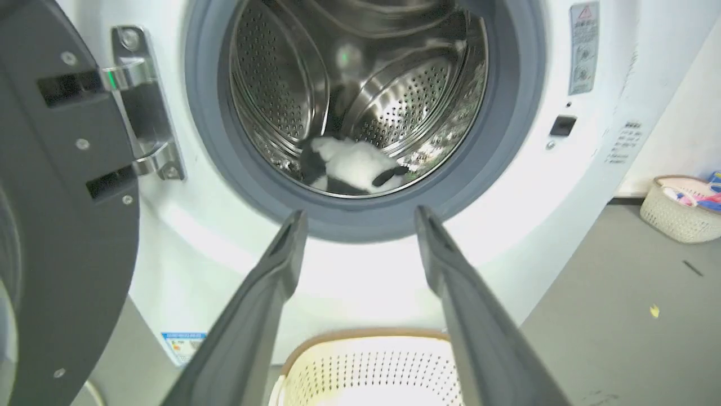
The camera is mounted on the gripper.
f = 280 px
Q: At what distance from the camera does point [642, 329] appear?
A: About 624 millimeters.
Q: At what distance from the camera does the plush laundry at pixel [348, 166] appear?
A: About 483 millimeters.
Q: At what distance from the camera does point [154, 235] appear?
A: About 308 millimeters.
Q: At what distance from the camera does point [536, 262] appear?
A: About 379 millimeters.
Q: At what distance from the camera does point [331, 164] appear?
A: About 498 millimeters.
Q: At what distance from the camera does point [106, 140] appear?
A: About 205 millimeters.
